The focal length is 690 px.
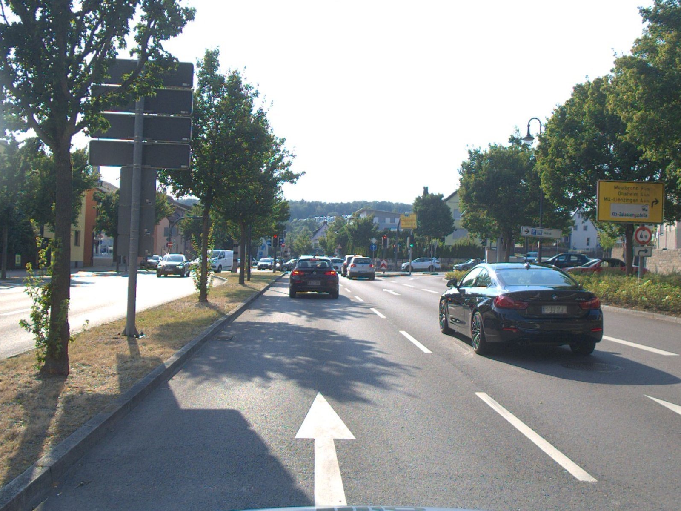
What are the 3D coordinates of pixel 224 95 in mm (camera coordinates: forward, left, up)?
(17858, 3028, 3968)

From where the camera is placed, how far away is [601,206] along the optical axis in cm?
2391

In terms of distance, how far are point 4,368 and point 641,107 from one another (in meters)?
16.7

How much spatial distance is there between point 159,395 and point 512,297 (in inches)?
208

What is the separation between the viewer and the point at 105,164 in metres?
11.2

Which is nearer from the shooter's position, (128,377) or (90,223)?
(128,377)

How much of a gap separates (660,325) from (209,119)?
1200cm

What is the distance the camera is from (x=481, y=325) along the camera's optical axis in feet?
34.5

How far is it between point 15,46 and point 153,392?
3629 millimetres

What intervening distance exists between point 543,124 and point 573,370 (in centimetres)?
2058

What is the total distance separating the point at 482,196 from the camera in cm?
3654

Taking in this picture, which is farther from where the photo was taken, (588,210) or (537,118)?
(537,118)

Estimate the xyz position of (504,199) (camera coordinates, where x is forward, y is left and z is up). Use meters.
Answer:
(35.93, -8.54, 2.80)

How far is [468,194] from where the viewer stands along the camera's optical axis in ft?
123

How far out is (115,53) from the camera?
23.2 feet

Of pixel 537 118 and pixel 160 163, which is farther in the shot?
pixel 537 118

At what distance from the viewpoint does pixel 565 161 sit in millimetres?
25194

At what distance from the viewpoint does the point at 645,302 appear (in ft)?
62.1

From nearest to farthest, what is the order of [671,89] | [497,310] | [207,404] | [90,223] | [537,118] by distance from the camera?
[207,404] → [497,310] → [671,89] → [537,118] → [90,223]

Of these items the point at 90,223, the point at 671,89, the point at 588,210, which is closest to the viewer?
the point at 671,89

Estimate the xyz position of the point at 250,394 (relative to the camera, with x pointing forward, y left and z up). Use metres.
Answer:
(7.33, 0.97, -1.41)

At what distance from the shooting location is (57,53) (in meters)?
7.62

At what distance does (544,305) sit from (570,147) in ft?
54.8
